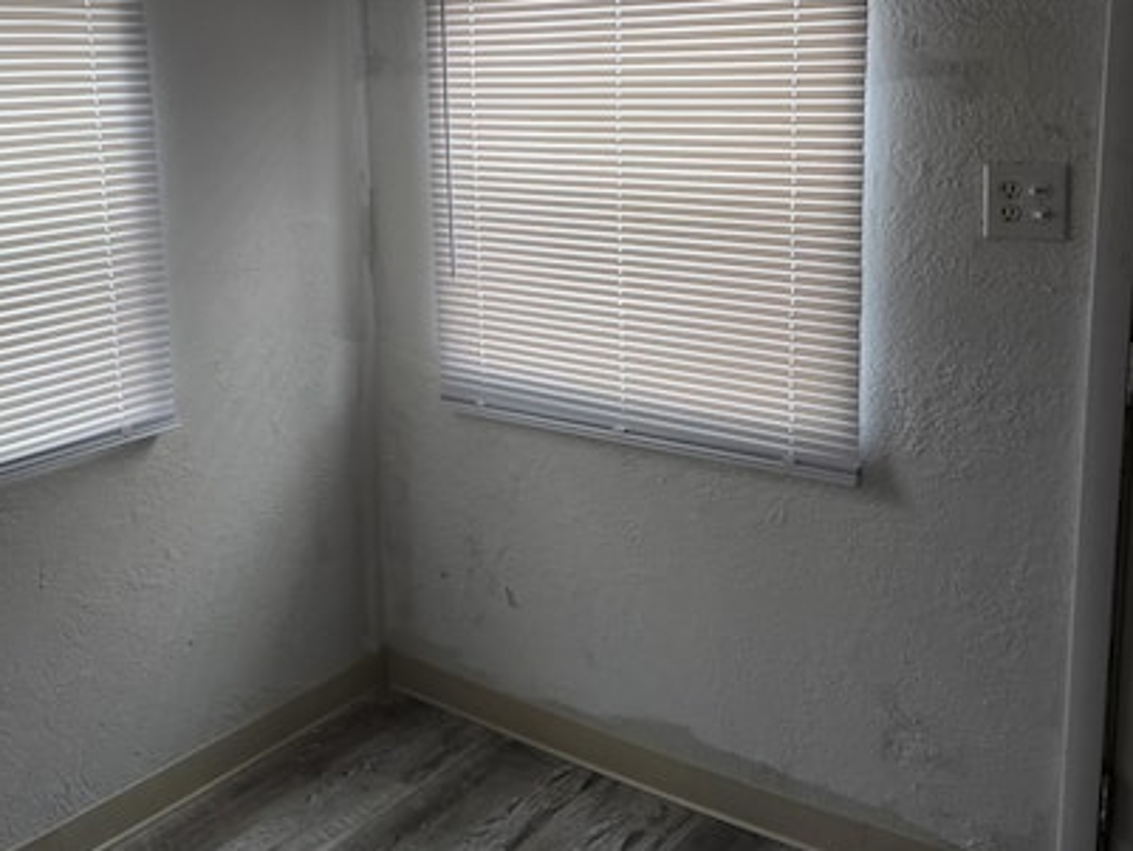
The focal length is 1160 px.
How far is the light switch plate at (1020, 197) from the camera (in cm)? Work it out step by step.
Edges: (981, 201), (1069, 201)
Real span: about 14.6 cm
Apparent span = 1069 - 981 = 88 px
Distance from the camera = focal length * real span / apparent span = 1160 * 14.6 / 88 = 192.5 cm
